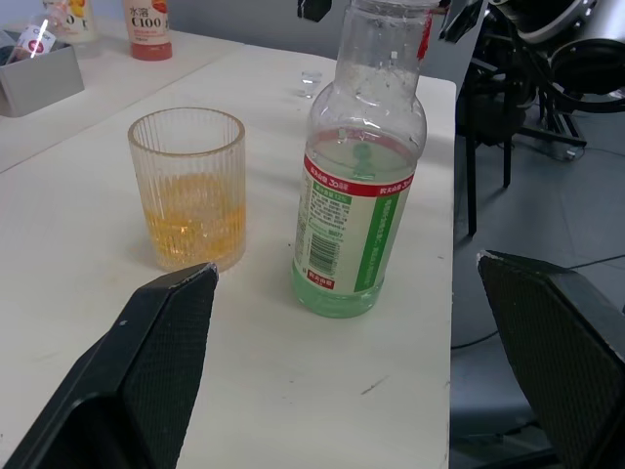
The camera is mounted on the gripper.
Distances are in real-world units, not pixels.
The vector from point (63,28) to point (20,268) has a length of 45 cm.
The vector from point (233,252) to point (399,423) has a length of 15 cm.
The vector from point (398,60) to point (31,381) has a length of 24 cm.
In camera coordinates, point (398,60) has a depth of 18 cm.
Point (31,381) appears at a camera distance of 20 cm.
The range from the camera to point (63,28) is 54 cm.
